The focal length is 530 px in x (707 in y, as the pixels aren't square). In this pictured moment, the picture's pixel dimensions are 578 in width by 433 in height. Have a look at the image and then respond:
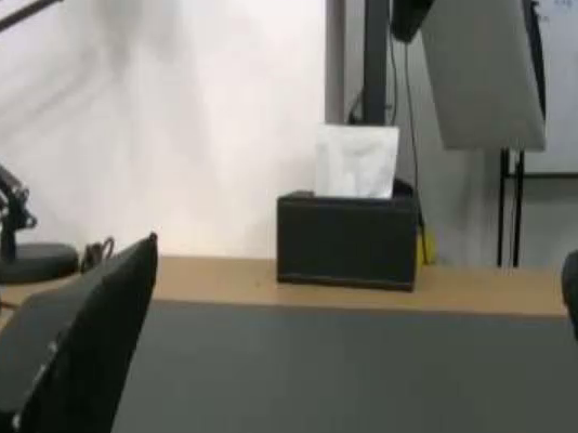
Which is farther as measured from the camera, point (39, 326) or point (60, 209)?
point (60, 209)

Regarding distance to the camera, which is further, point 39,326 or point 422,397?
point 422,397

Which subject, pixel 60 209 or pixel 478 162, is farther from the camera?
pixel 478 162

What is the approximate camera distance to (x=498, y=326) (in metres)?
0.58

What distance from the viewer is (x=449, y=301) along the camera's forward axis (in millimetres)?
678

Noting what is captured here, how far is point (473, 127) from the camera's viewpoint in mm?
2035

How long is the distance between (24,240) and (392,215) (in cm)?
70.1

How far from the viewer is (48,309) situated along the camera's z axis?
0.320 feet

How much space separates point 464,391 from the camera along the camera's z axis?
437 mm

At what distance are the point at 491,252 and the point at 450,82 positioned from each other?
1209mm

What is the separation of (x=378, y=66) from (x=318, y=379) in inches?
26.23

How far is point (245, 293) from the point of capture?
0.71 metres

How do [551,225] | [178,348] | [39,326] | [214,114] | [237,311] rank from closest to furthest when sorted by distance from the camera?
[39,326] < [178,348] < [237,311] < [214,114] < [551,225]

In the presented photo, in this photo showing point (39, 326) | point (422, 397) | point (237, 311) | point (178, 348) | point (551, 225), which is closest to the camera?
point (39, 326)

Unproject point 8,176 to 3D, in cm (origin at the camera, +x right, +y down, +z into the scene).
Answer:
(-42.1, -4.3, 81.7)

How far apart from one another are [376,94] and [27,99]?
0.65 m

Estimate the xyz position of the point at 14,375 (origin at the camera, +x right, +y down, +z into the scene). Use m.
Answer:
(-0.043, 0.019, 0.083)

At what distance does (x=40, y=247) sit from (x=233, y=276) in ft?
1.05

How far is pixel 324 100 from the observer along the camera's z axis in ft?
3.01

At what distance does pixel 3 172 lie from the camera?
81.3 centimetres

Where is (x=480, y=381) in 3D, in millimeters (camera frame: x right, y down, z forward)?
(171, 110, 454)

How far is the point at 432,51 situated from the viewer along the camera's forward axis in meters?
2.07

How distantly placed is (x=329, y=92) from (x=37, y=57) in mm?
529
